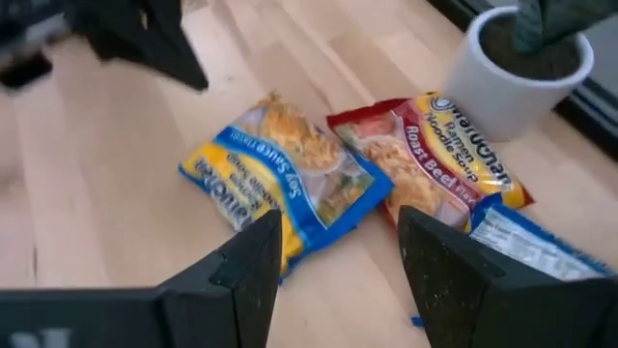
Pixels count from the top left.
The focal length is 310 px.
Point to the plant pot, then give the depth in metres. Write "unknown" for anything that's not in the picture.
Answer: (521, 72), 0.251 m
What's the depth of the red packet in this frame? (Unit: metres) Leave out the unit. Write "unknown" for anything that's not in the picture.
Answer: 0.255
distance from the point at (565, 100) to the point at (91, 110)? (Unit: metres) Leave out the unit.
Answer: 0.480
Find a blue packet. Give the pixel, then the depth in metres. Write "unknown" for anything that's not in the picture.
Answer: (280, 178), 0.253 m
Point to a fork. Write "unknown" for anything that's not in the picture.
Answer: unknown
